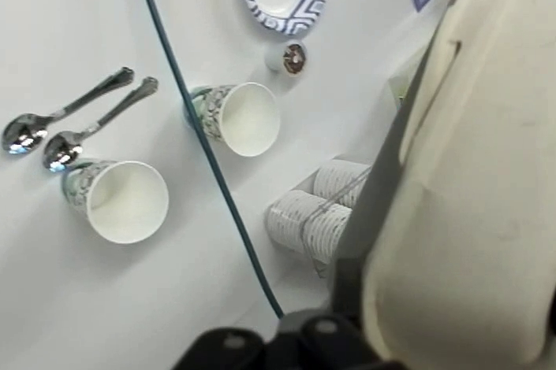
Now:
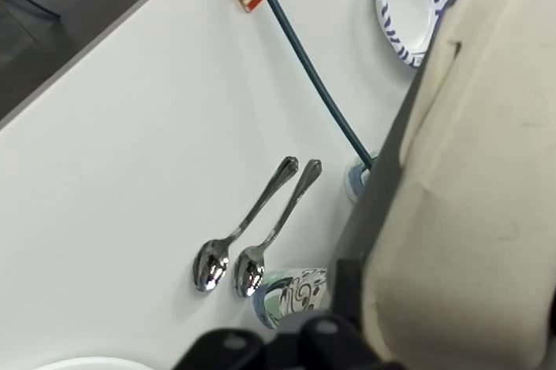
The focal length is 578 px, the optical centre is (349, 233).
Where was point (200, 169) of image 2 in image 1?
[33, 52]
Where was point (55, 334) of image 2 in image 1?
out of view
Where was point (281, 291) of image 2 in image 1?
[80, 171]
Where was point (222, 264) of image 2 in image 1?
[34, 136]
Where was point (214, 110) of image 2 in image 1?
[58, 7]
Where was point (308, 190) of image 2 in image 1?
[141, 100]
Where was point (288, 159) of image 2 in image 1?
[124, 69]
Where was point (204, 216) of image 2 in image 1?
[28, 93]
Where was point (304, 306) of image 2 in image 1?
[87, 182]
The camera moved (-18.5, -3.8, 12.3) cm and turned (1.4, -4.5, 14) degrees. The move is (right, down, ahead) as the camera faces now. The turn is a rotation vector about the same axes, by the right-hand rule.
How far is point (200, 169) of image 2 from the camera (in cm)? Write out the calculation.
Same point in image 1: (33, 52)
Lens distortion: small
Without the rotation = (33, 52) rotated by (-1.4, 4.5, -14) degrees = (60, 147)
Disparity in x = 60 − 200 = -140 px
Pixels from centre = 60 − 349 = -289 px
Depth = (focal length × move right − pixels from centre × move ahead) ÷ disparity = (578 × (-18.5) − (-289) × 12.3) ÷ (-140) = (-10693 − (-3554.7)) ÷ (-140) = -7138.3 ÷ (-140) = 51.0 cm
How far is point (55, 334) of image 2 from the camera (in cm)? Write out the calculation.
Same point in image 1: out of view, so can't triangulate
Depth by eye ≈ 43.5 cm
